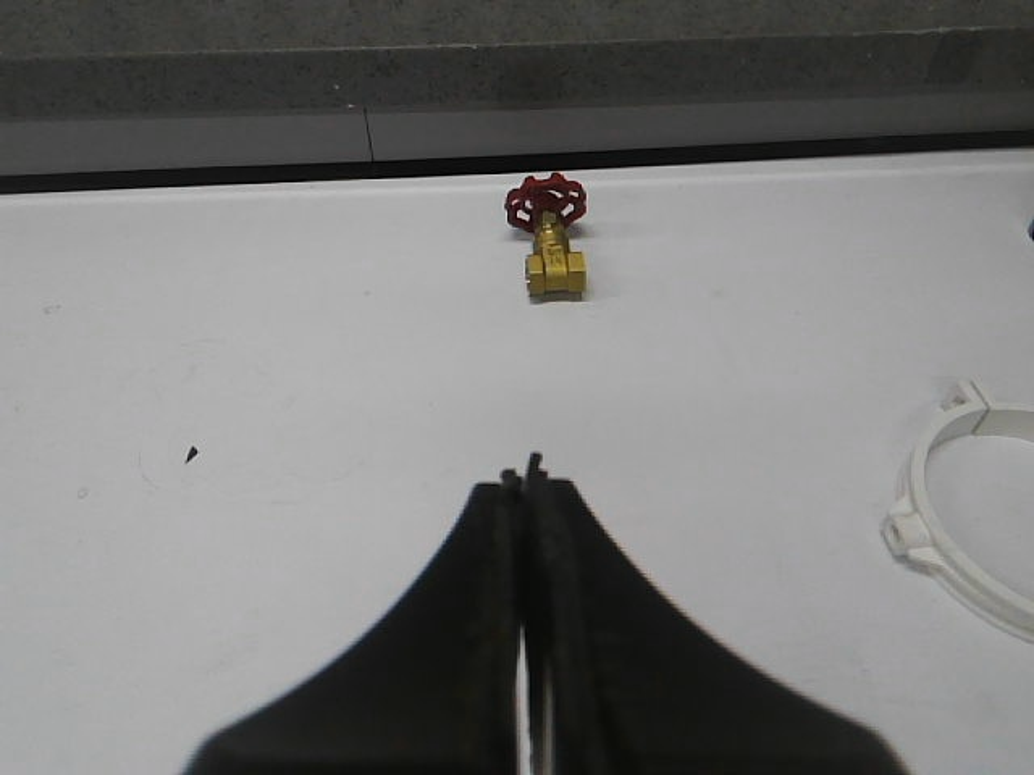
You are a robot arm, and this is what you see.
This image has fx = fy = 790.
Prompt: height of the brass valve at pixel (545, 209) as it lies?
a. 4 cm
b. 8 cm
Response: a

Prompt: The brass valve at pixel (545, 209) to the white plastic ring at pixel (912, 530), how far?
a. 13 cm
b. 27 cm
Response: b

